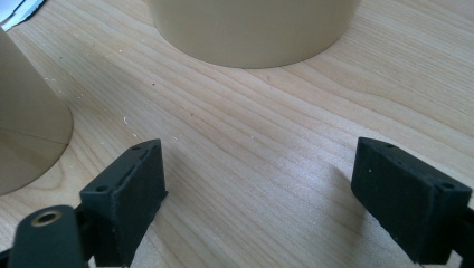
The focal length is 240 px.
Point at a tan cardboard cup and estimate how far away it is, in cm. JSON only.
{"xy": [244, 34], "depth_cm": 11.4}
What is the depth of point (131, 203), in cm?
6.5
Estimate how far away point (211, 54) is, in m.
0.13
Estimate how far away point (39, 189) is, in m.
0.10
